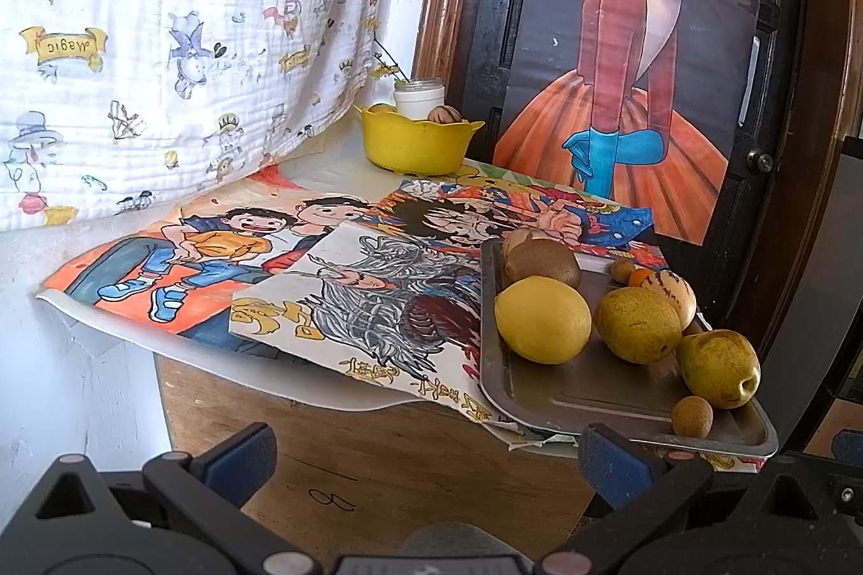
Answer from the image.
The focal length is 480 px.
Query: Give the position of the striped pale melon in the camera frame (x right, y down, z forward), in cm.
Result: [20.6, -1.9, 35.2]
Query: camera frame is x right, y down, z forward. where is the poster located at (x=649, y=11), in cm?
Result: [52.2, -70.8, 86.6]
